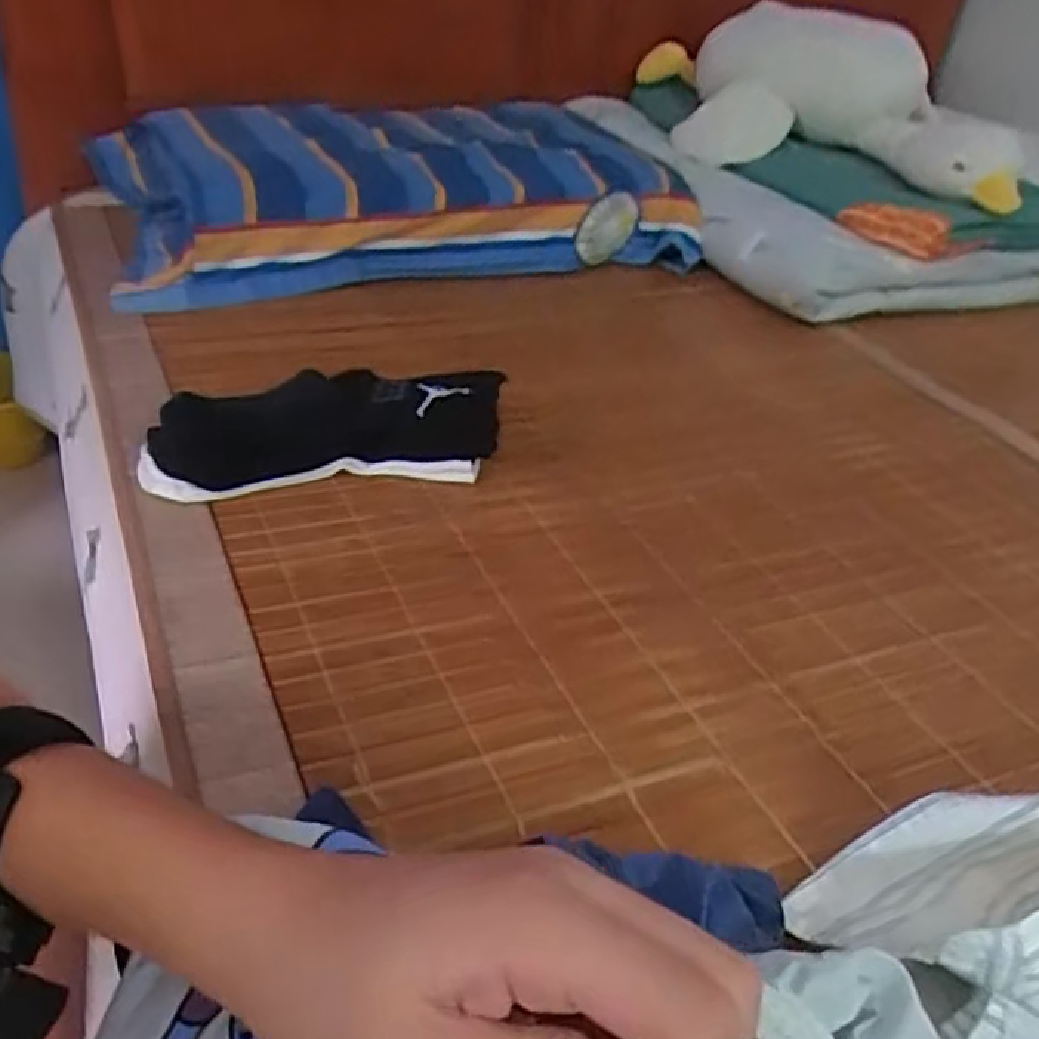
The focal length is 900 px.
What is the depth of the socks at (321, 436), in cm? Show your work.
Endpoints: (141, 448), (499, 420)
Real size ≈ 26.7 cm
Apparent size = √((499 − 141)² + (448 − 420)²) = 359 px
Distance = focal length × real size ÷ apparent size = 900 × 26.7 ÷ 359 = 66.9 cm
